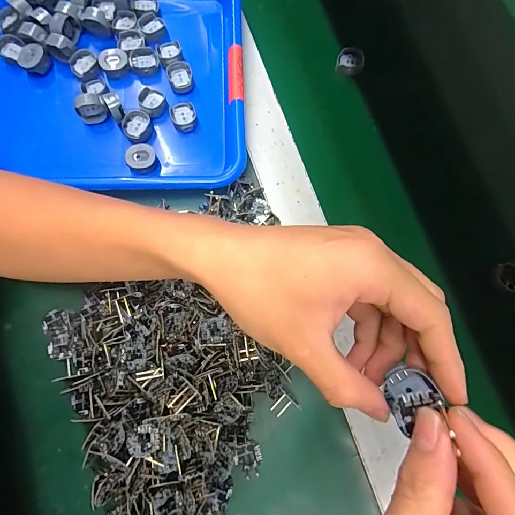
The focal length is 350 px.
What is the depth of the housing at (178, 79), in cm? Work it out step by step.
Opposite edges: (176, 61), (184, 94)
Physical size ≈ 3.4 cm
Size in the image = √((184 − 176)² + (94 − 61)²) = 34 px
Depth = focal length × physical size / size in the image = 350 × 3.4 / 34 = 35.0 cm
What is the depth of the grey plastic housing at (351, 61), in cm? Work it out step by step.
Opposite edges: (336, 61), (364, 61)
Physical size ≈ 3.2 cm
Size in the image = 364 − 336 = 28 px
Depth = focal length × physical size / size in the image = 350 × 3.2 / 28 = 40.0 cm
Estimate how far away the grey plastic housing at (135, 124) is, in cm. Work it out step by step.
Opposite edges: (137, 110), (137, 143)
Physical size ≈ 3.2 cm
Size in the image = 143 − 110 = 33 px
Depth = focal length × physical size / size in the image = 350 × 3.2 / 33 = 33.9 cm
